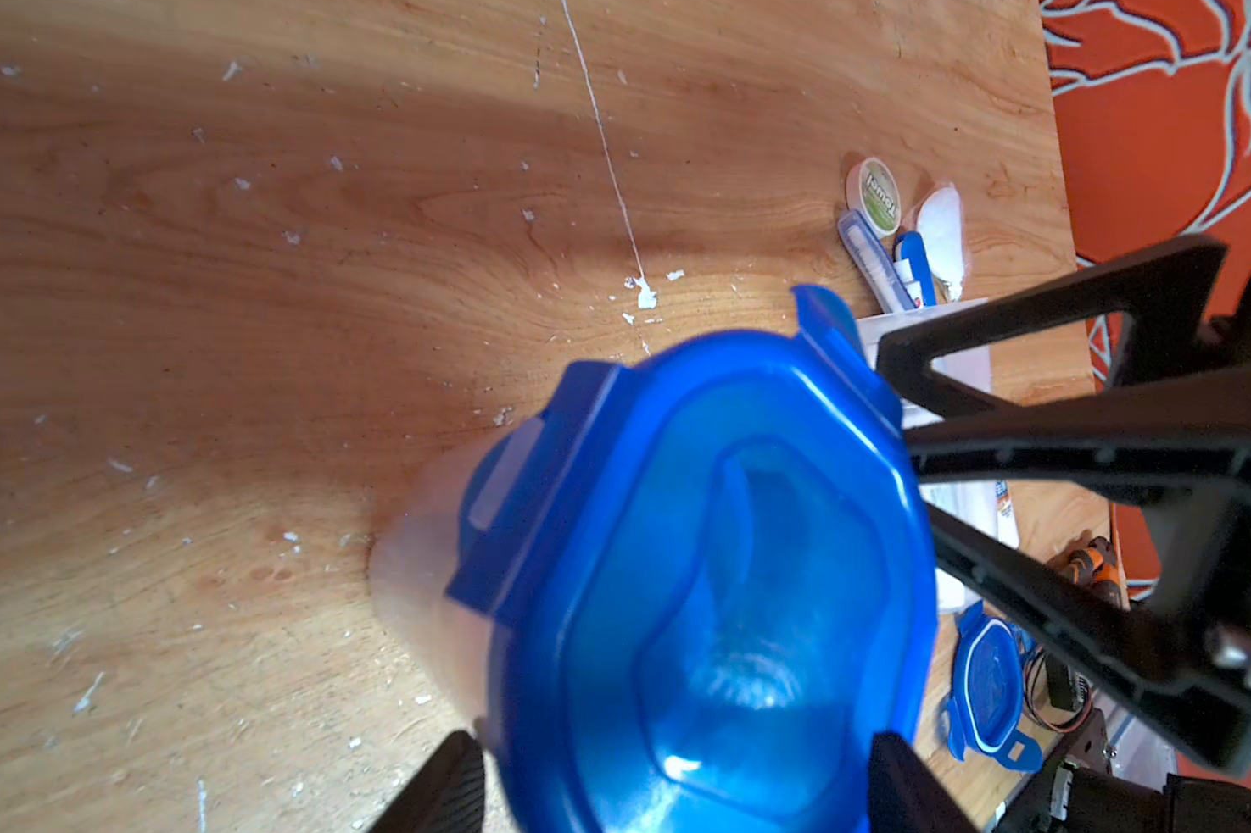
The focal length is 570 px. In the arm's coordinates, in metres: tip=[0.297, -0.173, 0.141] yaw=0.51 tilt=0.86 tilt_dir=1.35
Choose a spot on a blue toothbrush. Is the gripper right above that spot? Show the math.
Blue toothbrush: at (869, 263)
Going straight down, the gripper lands at: (684, 761)
Offset right in the image: about 0.222 m
Offset up in the image: about 0.177 m
Image right, in the arm's axes = (cos(yaw), sin(yaw)) = (cos(0.51), sin(0.51)) = (0.873, 0.488)
Image up, in the arm's axes = (-sin(yaw), cos(yaw)) = (-0.488, 0.873)
Move = offset right * image right + offset up * image up = 0.222 * (0.873, 0.488) + 0.177 * (-0.488, 0.873) = (0.107, 0.263) m
Goal = tip + move = (0.297, -0.173) + (0.107, 0.263) = (0.404, 0.090) m
Length of the move = sqrt(0.107^2 + 0.263^2) = 0.284 m
Lined up (within 0.02 m)? 0.284 >= 0.02, so no
